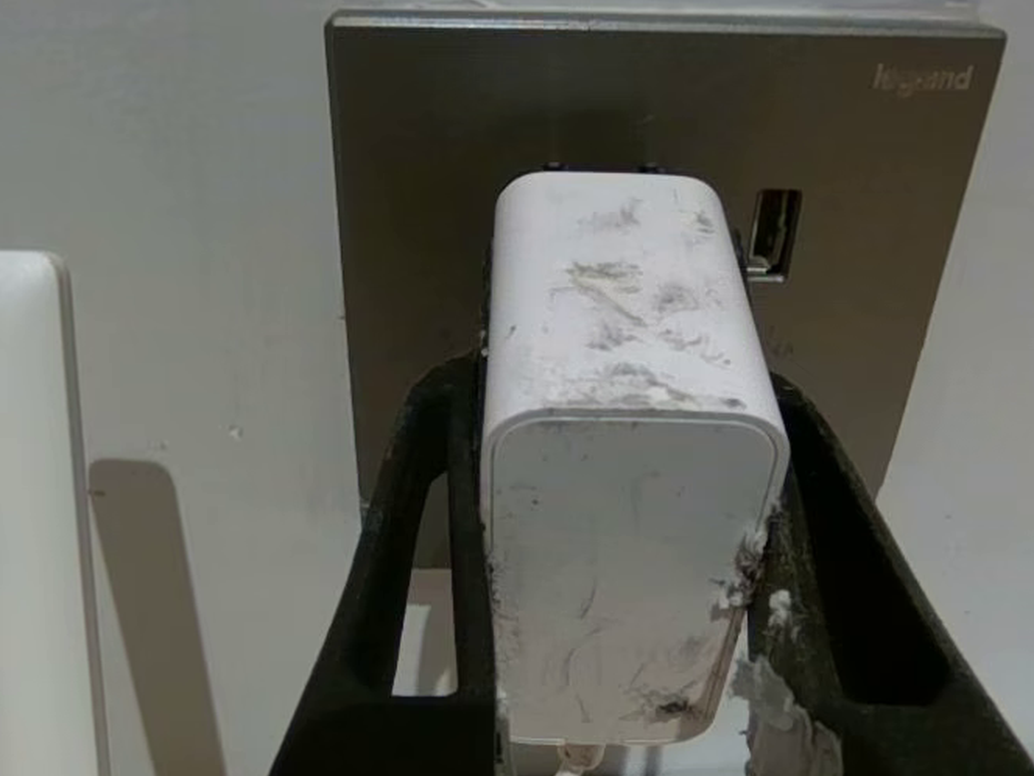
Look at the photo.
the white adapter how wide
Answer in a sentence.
For the white adapter, the width is 3.1 cm.
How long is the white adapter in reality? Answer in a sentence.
Based on the photo, the length of the white adapter is estimated at 7.1 cm.
